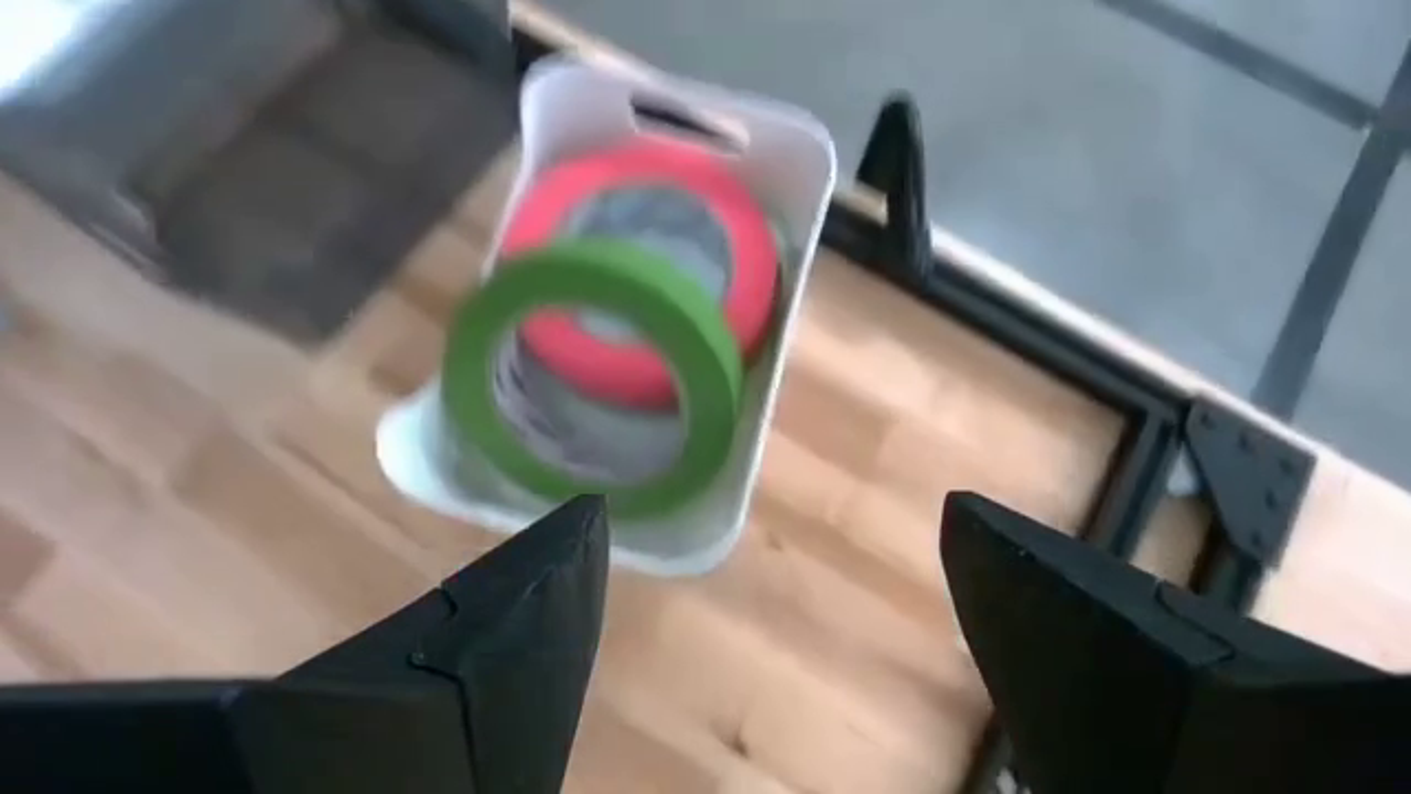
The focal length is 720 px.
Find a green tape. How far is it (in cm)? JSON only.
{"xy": [600, 274], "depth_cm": 25.7}
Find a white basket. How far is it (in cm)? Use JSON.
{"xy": [576, 102], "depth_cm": 32.1}
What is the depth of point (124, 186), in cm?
35.7
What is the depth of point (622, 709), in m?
0.32
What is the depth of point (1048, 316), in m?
0.36
